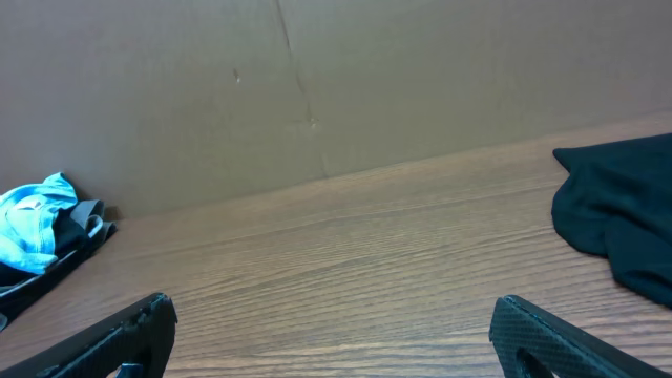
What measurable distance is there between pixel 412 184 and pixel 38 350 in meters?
0.540

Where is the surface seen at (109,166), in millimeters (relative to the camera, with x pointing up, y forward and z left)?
(42, 670, 443)

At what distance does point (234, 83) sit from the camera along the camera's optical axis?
0.576 meters

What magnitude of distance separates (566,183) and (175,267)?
0.545m

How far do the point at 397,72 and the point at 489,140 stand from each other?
0.659 ft

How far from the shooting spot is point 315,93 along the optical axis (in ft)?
1.886

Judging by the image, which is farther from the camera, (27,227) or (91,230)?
(91,230)

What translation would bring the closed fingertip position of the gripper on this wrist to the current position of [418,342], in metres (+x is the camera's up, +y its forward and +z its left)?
(-0.096, 0.192, -0.072)

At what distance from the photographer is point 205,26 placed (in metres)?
0.536

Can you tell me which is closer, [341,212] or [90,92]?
[341,212]

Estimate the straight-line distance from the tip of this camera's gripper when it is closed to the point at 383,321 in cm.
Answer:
24.3

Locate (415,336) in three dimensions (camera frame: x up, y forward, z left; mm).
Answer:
(-129, 293, -71)

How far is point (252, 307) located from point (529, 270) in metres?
0.290

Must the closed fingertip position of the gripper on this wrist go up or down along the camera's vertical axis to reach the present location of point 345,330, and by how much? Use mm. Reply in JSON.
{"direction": "down", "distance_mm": 99}

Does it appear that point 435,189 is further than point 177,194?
No

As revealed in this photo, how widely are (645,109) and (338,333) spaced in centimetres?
60.8

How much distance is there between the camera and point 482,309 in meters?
0.299

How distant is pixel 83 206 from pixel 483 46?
779mm

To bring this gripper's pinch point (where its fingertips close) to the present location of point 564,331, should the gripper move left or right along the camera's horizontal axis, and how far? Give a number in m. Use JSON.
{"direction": "right", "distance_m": 0.048}

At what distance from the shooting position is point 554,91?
21.42 inches

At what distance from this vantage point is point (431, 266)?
36.5 cm

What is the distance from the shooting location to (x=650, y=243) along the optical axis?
11.61 inches

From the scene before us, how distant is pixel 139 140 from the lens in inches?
25.12

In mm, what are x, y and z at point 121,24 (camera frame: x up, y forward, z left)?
(263, 543, 341)

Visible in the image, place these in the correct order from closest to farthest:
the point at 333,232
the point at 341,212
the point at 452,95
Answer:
the point at 333,232
the point at 341,212
the point at 452,95

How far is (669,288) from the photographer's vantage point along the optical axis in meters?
0.260

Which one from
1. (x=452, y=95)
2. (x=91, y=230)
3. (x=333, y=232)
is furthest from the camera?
(x=91, y=230)
